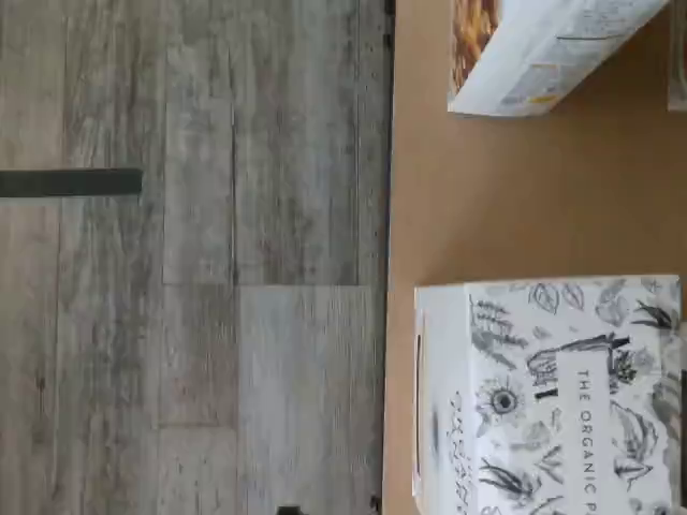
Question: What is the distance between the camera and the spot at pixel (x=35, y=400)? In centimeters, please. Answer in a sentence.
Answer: Relative to the camera, the spot at pixel (x=35, y=400) sits at a depth of 45.0 cm.

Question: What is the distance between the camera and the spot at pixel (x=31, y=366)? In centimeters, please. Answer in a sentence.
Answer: Relative to the camera, the spot at pixel (x=31, y=366) sits at a depth of 45.1 cm.

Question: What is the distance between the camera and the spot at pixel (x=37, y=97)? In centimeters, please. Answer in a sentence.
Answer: Relative to the camera, the spot at pixel (x=37, y=97) sits at a depth of 46.3 cm.

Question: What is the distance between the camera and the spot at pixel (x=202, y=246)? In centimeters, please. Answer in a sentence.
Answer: Relative to the camera, the spot at pixel (x=202, y=246) sits at a depth of 45.4 cm.

